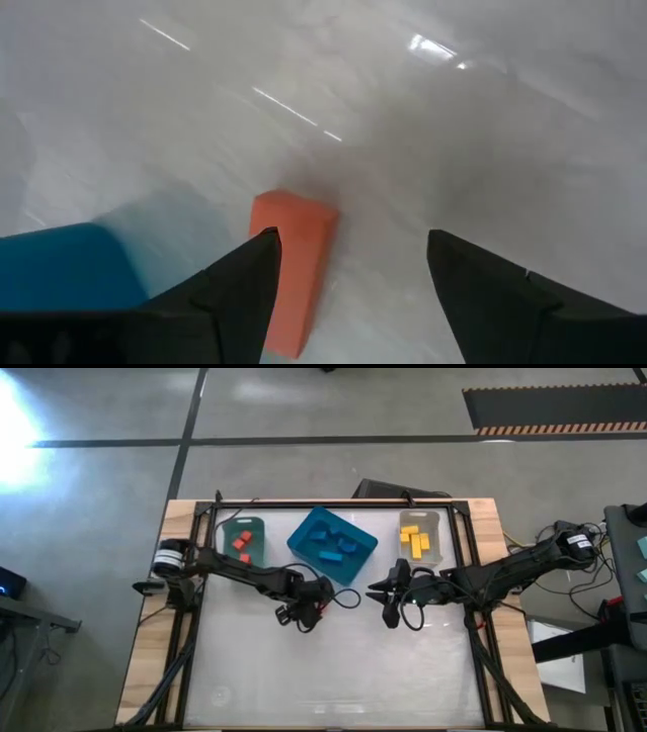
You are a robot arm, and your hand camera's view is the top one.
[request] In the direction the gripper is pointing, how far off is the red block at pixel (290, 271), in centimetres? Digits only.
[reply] 0.9
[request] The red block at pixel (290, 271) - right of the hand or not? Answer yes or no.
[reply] No
